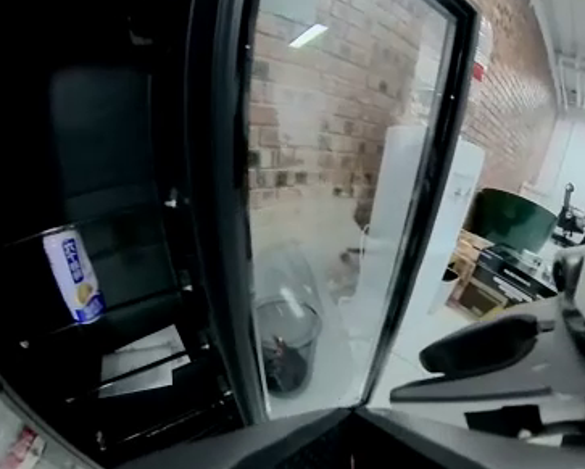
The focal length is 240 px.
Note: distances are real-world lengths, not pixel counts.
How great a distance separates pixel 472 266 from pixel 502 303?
24.8 centimetres

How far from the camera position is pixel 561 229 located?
267.1cm

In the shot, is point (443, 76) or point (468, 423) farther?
point (443, 76)

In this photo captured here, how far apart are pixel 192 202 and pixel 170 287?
436mm

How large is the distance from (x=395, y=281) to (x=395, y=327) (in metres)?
0.132

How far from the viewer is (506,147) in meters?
1.738

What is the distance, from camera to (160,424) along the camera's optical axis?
45.0 cm

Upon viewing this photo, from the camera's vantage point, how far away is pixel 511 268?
0.871 m

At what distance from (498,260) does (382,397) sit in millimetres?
887

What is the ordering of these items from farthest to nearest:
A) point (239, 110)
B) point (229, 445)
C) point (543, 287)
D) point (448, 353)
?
point (543, 287)
point (239, 110)
point (448, 353)
point (229, 445)

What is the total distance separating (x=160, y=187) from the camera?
34.8 centimetres

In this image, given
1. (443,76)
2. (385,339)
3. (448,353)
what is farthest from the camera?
(385,339)

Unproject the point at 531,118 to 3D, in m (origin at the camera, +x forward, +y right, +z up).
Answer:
(1.884, 2.483, 1.474)

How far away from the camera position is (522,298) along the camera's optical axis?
806 mm

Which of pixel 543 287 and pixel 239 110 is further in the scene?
pixel 543 287

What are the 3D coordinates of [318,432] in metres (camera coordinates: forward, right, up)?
(0.069, 0.007, -0.071)

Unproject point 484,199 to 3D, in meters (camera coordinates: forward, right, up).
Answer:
(1.609, 1.495, 0.359)

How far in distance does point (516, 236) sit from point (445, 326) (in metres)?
1.117

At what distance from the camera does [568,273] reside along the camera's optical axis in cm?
7.5

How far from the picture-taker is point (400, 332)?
94.8 cm

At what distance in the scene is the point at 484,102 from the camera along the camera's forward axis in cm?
125.2

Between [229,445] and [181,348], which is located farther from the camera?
[181,348]

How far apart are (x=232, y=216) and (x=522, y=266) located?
4.351 ft
